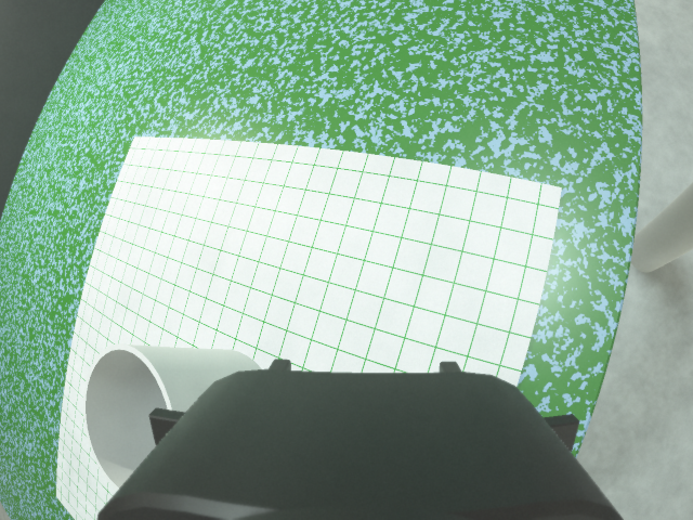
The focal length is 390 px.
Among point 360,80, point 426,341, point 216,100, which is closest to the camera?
point 426,341

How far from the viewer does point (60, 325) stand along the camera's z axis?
353 mm

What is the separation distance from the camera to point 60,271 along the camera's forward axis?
0.372m

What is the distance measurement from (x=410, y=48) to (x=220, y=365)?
0.822 feet

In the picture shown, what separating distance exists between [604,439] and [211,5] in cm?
100.7

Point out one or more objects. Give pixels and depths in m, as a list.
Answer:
- mug (138, 393): 0.218 m

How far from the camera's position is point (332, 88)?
0.272 meters

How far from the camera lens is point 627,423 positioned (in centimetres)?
62.0

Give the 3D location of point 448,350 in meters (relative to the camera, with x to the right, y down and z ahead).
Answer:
(0.055, 0.049, 0.203)

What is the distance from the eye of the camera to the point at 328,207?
249 millimetres

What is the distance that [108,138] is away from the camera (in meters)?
0.384

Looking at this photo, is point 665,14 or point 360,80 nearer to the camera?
point 360,80

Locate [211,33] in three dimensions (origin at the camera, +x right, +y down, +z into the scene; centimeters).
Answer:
(-14.6, -24.3, 35.3)

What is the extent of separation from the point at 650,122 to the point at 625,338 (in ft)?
1.744

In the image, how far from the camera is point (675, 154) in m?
0.676

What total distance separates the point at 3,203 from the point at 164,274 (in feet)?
1.748

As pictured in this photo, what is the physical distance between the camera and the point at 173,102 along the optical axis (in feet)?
1.133

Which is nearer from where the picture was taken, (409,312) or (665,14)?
(409,312)
